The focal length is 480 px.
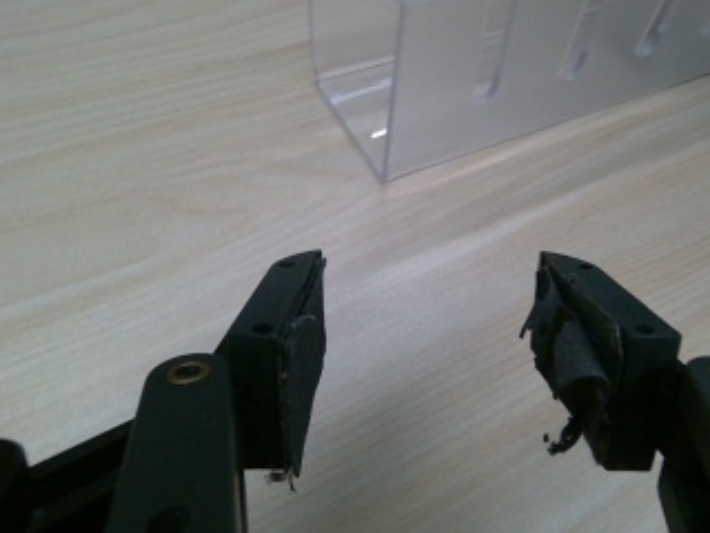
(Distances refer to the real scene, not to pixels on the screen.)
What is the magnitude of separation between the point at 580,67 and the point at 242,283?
0.142 metres

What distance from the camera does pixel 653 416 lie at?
7.0 cm

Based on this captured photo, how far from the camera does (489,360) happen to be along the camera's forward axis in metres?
0.141

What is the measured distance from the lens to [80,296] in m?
0.150

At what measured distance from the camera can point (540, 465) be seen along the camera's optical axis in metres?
0.124

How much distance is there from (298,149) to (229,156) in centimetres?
2.6

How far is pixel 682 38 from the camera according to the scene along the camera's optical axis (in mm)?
185

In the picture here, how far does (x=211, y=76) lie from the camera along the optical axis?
0.209 meters

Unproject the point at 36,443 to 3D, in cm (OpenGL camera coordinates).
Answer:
(-8.0, -4.5, -12.7)

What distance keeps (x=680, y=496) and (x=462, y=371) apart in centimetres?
7.6

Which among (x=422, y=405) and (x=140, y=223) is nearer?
(x=422, y=405)

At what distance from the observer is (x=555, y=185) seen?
180mm

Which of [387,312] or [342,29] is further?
[342,29]

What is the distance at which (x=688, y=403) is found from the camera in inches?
2.50

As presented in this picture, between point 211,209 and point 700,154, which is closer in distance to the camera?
point 211,209

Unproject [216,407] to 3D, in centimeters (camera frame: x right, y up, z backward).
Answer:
(-1.8, -1.8, -6.3)

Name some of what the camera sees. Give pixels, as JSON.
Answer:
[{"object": "clear rack", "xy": [498, 76]}]

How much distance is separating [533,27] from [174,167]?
131 mm
